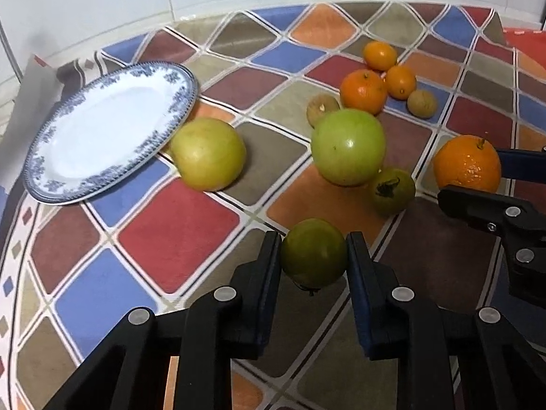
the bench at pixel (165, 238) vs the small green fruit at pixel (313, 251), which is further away The bench, by depth.
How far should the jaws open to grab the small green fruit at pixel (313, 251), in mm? I'd estimate 26mm.
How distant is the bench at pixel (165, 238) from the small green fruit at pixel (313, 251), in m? It's about 0.116m.
